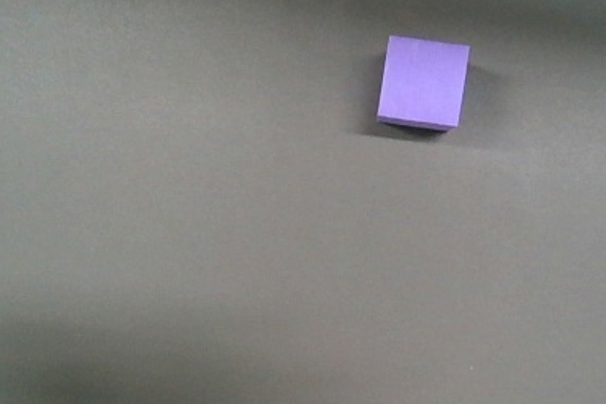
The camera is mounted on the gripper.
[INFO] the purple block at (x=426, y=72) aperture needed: 2 inches.
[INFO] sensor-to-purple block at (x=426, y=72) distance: 18 inches.
